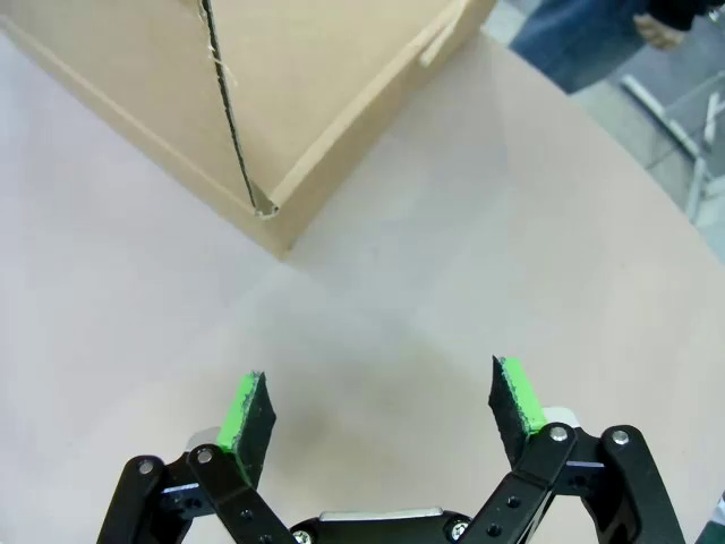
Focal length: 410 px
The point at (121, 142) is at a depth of 24.0 centimetres.
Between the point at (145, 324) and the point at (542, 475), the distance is 23.1 centimetres.
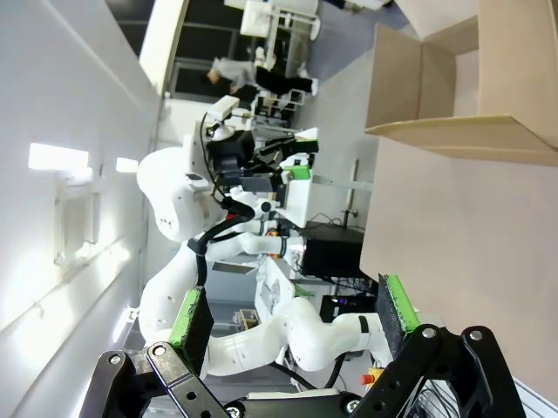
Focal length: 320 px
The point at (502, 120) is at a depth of 26.4 centimetres.
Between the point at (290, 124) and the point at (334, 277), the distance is 344.5 centimetres.
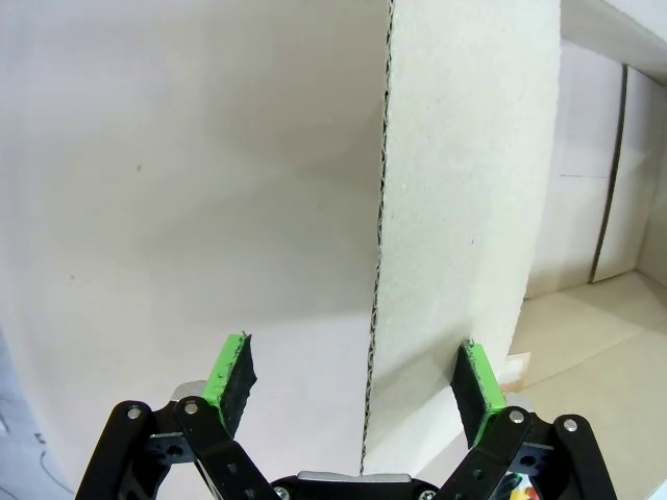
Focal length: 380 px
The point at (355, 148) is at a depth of 24.3 centimetres.
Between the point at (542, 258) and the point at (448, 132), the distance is 28.7 centimetres.
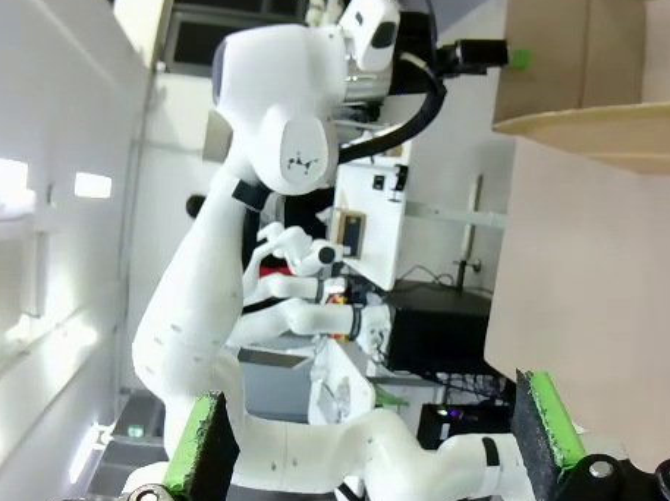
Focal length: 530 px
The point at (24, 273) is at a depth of 275.5 centimetres.
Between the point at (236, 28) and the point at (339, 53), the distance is 534.1 centimetres.
